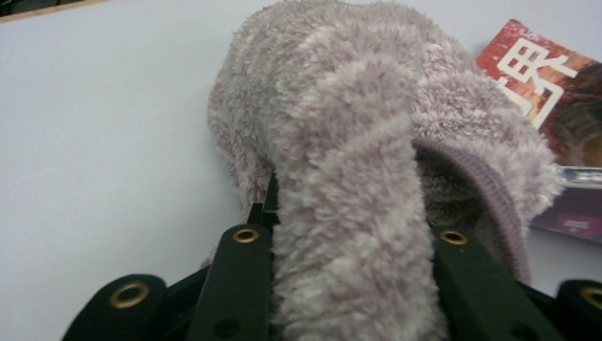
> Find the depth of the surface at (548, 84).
About 18.5 centimeters from the camera.
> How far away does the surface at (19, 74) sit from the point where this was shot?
Approximately 18.2 centimeters.
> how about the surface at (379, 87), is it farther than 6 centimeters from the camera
Yes
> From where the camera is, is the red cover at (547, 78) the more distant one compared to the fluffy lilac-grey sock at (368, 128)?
Yes
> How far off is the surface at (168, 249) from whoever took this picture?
Close to 13.3 centimeters.
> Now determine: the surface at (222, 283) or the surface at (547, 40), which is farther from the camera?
The surface at (547, 40) is further.
